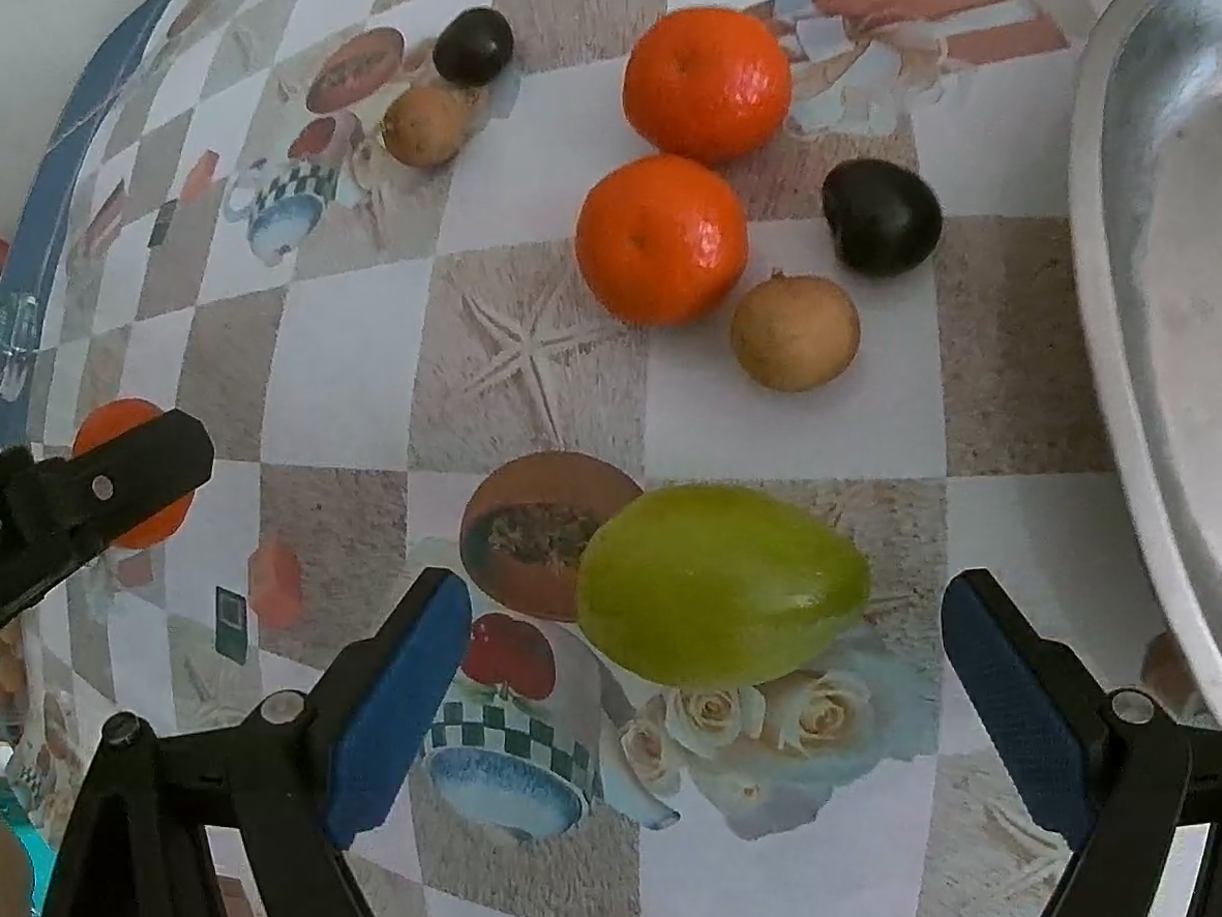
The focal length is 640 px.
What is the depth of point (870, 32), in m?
0.153
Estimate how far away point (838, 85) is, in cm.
15.2
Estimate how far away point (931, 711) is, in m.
0.119
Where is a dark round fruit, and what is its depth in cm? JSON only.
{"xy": [886, 220], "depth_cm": 12.3}
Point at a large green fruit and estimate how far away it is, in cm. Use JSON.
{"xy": [707, 585], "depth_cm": 10.3}
